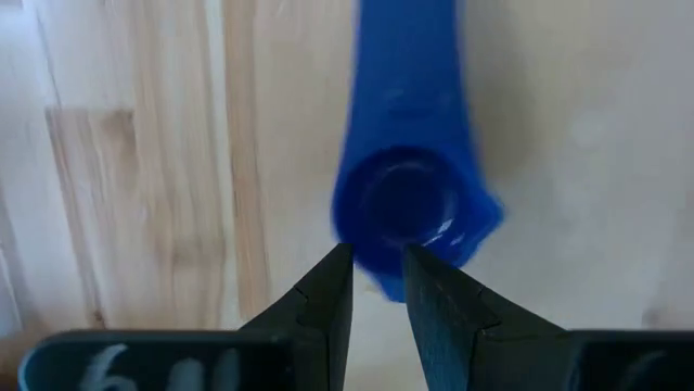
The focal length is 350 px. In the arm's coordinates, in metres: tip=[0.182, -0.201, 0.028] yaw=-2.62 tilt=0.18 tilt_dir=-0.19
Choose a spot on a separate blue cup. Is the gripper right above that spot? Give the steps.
Separate blue cup: at (410, 206)
Where the gripper would land: (385, 233)
Gap right in the picture ≈ 0.009 m
Gap up in the picture ≈ 0.010 m
Picture right, in the arm's axes = (cos(yaw), sin(yaw)) = (cos(-2.62), sin(-2.62)) = (-0.867, -0.498)
Picture up, in the arm's axes = (-sin(yaw), cos(yaw)) = (0.498, -0.867)
Move = gap right * picture right + gap up * picture up = 0.009 * (-0.867, -0.498) + 0.010 * (0.498, -0.867) = (-0.003, -0.013) m
Goal = tip + move = (0.182, -0.201) + (-0.003, -0.013) = (0.179, -0.214) m
Length of the move = sqrt((-0.003)^2 + (-0.013)^2) = 0.013 m
Lined up (within 0.02 m)? 0.013 < 0.02, so yes
